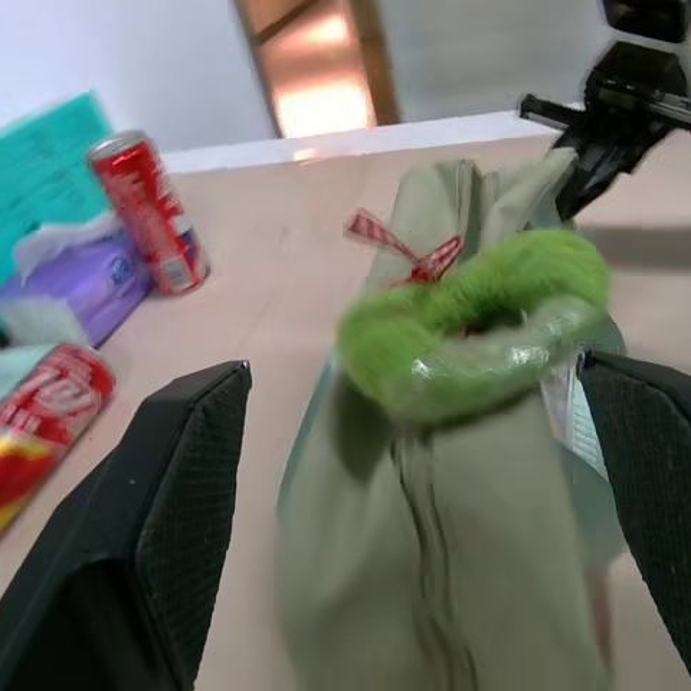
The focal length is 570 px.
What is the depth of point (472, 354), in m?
0.142
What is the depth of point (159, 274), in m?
0.507
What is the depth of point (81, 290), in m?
0.463
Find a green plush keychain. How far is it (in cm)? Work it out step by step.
Pixel: (533, 288)
Opposite edges: (355, 382), (607, 277)
Span in pixels = √((607 - 355)² + (382 - 277)²) = 273 px
Actual span ≈ 7.4 cm
Distance = focal length × actual span / span in pixels = 570 × 7.4 / 273 = 15.5 cm
